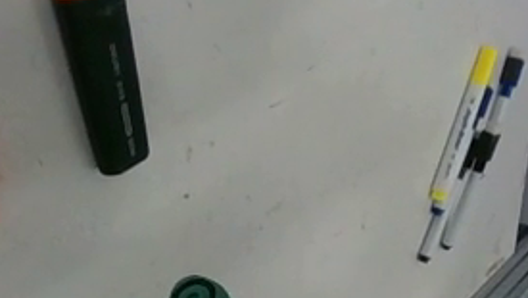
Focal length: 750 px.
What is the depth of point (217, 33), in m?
0.34
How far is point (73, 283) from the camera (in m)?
0.31
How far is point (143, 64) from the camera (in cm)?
30.5
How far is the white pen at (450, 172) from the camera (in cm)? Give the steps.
True span ≈ 17.1 cm
Edges: (420, 260), (493, 49)
Span in the image = sqrt((493 - 420)^2 + (260 - 49)^2) = 223 px
Distance from the camera = focal length * true span / span in the image = 750 * 17.1 / 223 = 57.5 cm
